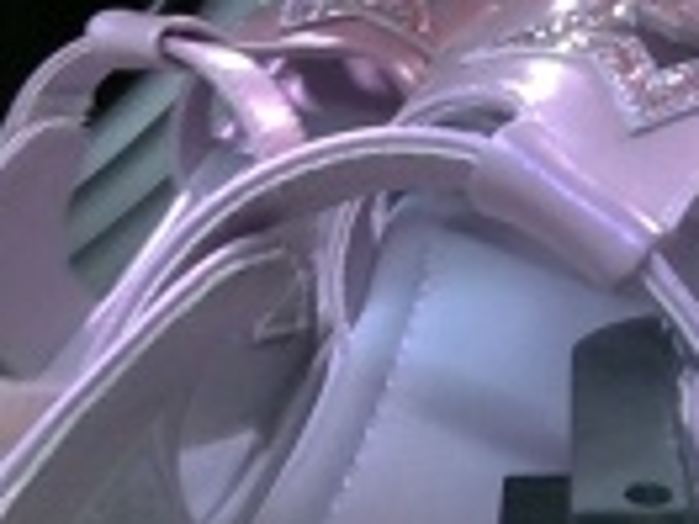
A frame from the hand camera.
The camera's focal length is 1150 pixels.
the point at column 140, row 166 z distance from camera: 0.315 m.
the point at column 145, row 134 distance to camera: 0.324 m.
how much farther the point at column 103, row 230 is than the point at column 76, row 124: 0.075 m.
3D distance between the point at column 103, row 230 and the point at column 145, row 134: 0.035 m.
